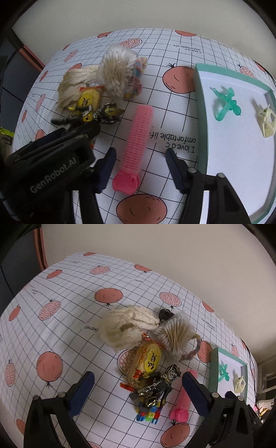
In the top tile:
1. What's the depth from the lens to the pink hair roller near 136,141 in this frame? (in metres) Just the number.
0.116
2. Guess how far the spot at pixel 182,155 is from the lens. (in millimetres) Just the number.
123
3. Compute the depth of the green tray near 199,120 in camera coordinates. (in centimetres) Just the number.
12.5
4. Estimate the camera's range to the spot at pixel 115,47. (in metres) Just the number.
0.140
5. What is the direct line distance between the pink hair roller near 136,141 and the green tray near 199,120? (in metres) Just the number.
0.087
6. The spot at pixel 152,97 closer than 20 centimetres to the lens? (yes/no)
yes
